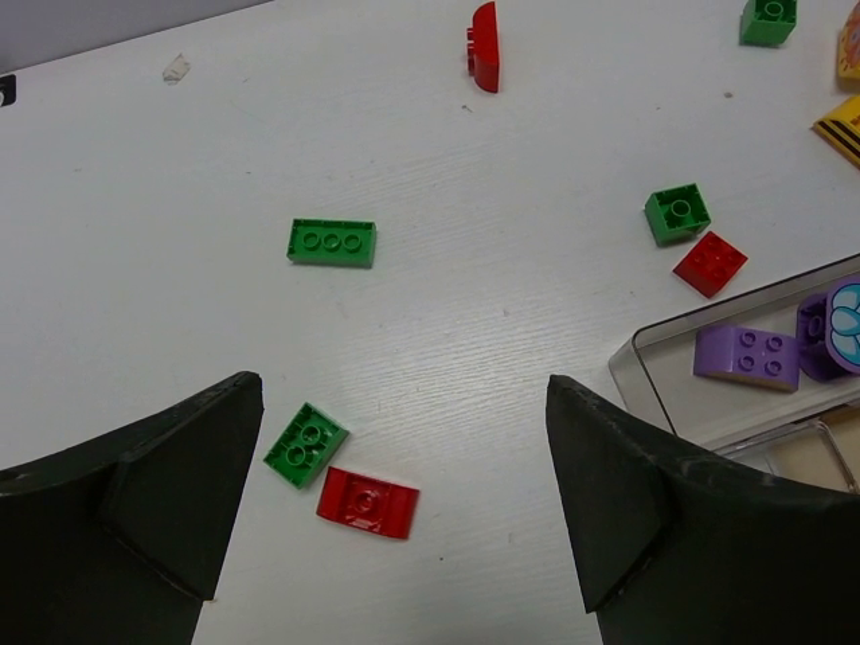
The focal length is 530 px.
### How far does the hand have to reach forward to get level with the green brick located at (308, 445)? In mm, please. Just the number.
80

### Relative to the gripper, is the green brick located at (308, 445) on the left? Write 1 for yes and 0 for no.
1

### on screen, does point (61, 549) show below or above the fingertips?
below

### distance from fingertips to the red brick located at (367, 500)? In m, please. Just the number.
0.214

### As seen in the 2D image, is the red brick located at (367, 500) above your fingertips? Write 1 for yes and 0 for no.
0

